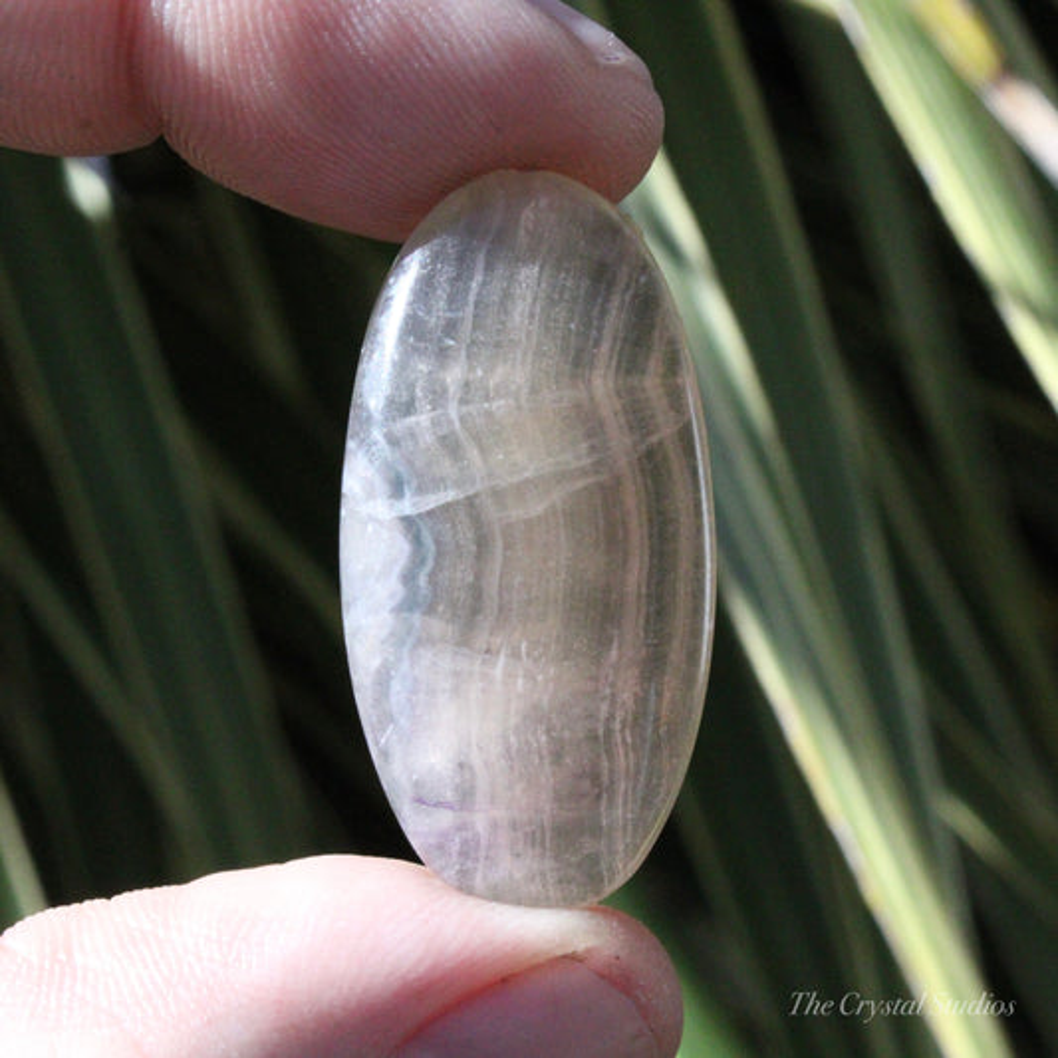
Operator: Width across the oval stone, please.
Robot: 2.1 cm
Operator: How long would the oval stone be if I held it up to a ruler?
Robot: 4.2 cm
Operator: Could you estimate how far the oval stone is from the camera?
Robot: 13.6 cm
